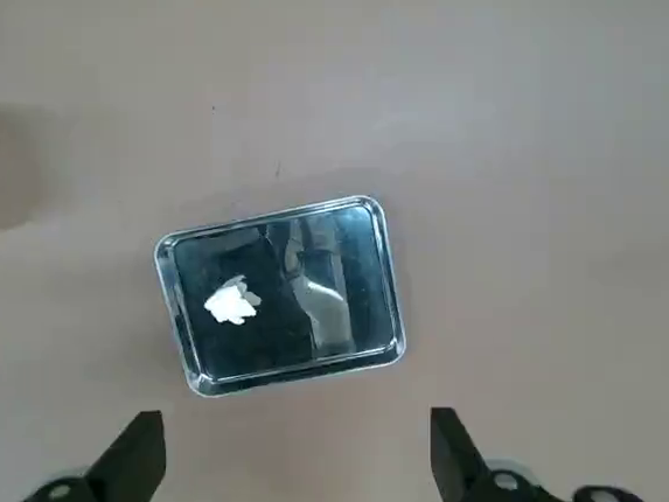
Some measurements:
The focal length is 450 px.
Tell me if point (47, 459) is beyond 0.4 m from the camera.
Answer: Yes
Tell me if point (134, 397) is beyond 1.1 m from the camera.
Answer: No
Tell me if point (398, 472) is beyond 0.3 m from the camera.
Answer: Yes
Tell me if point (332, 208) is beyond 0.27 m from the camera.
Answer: Yes
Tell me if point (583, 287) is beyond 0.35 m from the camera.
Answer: Yes
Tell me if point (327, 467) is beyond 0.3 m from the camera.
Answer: Yes
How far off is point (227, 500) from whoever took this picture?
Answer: 0.583 m
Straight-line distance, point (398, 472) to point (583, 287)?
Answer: 0.325 m
